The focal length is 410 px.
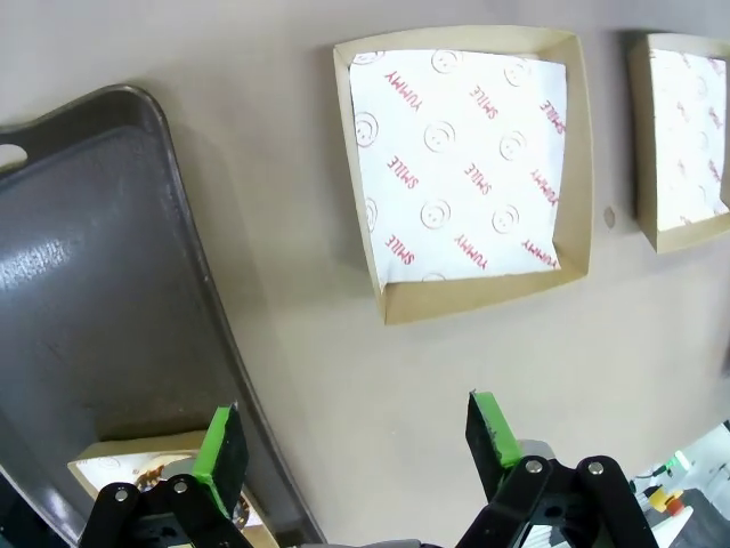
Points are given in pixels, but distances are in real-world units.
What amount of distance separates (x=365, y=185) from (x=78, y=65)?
18.3 centimetres

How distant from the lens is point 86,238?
0.206 meters

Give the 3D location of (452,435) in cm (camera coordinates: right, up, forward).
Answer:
(6.9, -12.2, 30.4)

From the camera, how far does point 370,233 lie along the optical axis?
222 mm

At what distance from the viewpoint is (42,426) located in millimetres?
254

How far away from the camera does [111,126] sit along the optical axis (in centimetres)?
18.1

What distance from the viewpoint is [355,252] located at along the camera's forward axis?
0.770 feet

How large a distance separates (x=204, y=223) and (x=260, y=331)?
0.074 m

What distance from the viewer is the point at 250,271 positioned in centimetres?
23.2

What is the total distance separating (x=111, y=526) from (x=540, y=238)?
0.846 ft

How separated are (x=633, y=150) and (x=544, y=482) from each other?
0.804 feet

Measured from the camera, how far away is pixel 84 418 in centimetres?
25.4

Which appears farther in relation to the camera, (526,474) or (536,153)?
(536,153)

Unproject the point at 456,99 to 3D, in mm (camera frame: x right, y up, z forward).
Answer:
(51, 98, 209)

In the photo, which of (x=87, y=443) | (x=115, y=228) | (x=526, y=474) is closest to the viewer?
(x=526, y=474)

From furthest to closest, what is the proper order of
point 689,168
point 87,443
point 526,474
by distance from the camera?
1. point 87,443
2. point 689,168
3. point 526,474

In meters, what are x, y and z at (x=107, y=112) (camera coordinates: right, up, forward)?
(-0.131, 0.085, 0.171)

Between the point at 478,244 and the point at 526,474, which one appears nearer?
the point at 526,474

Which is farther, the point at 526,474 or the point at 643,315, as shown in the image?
the point at 643,315

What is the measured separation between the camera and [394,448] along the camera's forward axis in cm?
30.1

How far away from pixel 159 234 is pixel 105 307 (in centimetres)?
6.4

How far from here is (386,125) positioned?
0.208m

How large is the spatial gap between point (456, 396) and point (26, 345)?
0.320 meters
